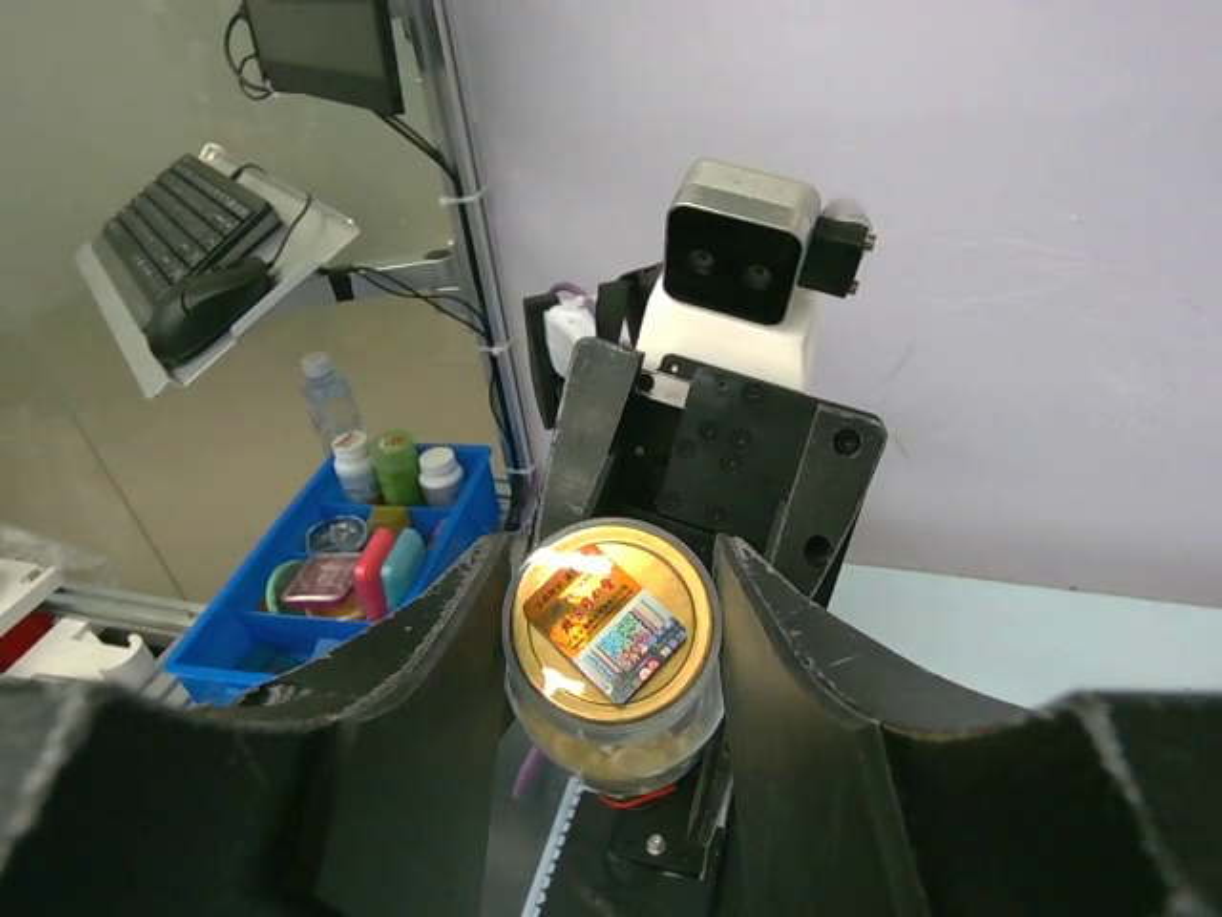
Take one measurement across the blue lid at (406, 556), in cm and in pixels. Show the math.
True span: about 6.9 cm
Endpoints: (387, 597), (418, 531)
Span in pixels = sqrt((418 - 387)^2 + (597 - 531)^2) = 73 px
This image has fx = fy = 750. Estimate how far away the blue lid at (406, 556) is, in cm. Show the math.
Depth = focal length * true span / span in pixels = 750 * 6.9 / 73 = 70.9 cm
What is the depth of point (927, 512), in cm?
77.0
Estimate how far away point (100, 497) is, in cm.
139.2
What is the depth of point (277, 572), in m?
0.734
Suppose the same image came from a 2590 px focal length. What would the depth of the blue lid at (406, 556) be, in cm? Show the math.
Depth = focal length * true span / span in pixels = 2590 * 6.9 / 73 = 244.8 cm
